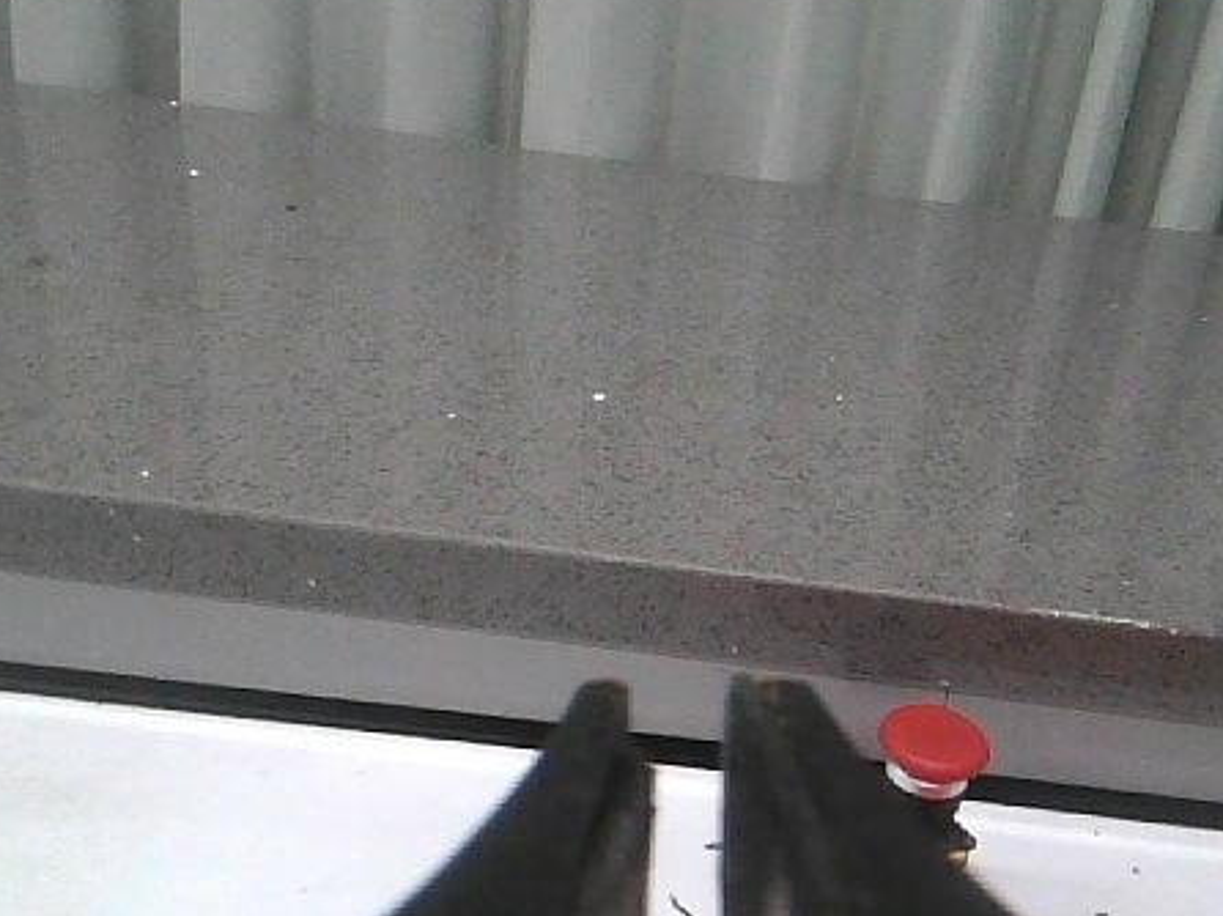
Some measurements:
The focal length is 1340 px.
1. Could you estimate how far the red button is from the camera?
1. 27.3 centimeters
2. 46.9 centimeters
2
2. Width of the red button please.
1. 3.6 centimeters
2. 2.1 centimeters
1
